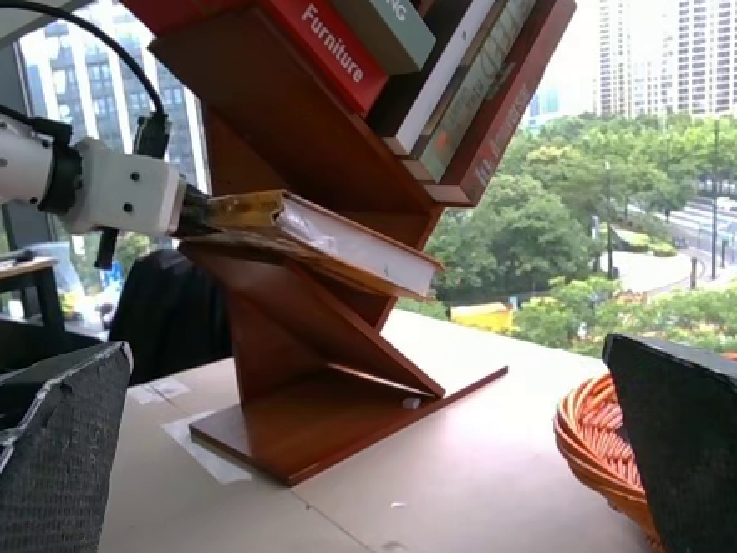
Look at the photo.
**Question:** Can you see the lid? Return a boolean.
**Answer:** false

**Question:** Point to the thick yellow-orange book, then give the depth in centimetres.
**Answer:** (330, 239), 42.2 cm

**Question:** From the camera's point of view, is the spot at (428, 151) or the spot at (632, 542) farther away?
**Answer:** Probably the spot at (428, 151).

**Question:** How much further away from here is the spot at (29, 122) than the spot at (734, 375)?
**Answer:** 32.5 cm.

